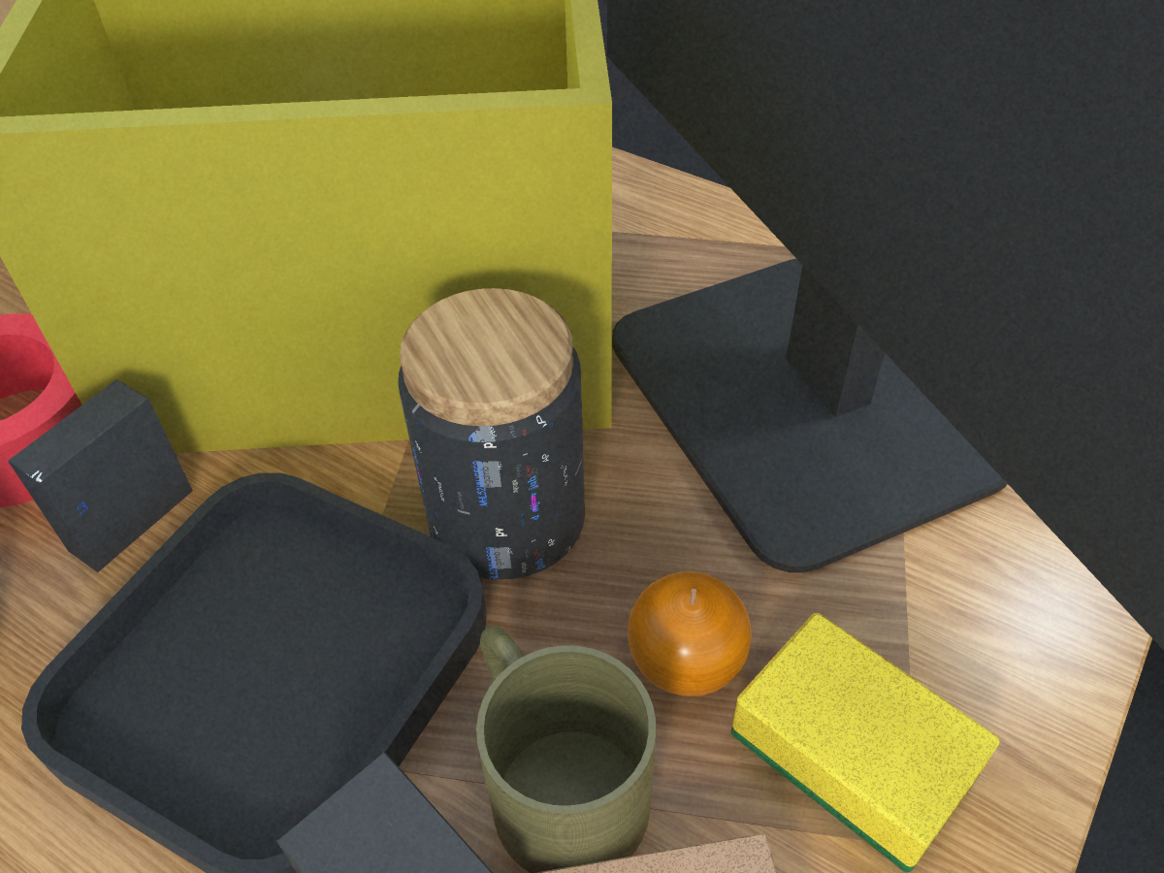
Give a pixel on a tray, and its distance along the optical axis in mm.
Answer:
(256,669), 535 mm

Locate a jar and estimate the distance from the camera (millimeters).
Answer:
[496, 429], 479 millimeters

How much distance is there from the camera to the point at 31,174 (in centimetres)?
48.5

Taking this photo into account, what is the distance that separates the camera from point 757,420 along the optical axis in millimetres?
629

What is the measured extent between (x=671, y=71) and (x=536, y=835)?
45.3cm

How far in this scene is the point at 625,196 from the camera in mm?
793

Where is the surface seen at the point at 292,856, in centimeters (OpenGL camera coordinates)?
(-11.2, -16.3, -41.1)

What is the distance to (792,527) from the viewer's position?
1.895 ft

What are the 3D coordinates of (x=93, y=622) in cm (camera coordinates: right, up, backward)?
(-24.4, -9.3, -52.9)

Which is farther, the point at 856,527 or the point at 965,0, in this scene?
the point at 856,527

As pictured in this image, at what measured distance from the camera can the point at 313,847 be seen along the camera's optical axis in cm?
41.4

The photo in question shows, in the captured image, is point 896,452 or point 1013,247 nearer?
point 1013,247

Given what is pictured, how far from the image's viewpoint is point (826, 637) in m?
0.503

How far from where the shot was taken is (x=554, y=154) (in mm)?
493

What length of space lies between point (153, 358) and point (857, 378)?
0.393m

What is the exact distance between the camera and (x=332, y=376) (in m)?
0.594

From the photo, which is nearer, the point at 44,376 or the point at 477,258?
the point at 477,258

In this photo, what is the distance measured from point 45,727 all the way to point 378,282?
0.268 metres

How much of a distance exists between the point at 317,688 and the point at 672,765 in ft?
0.587
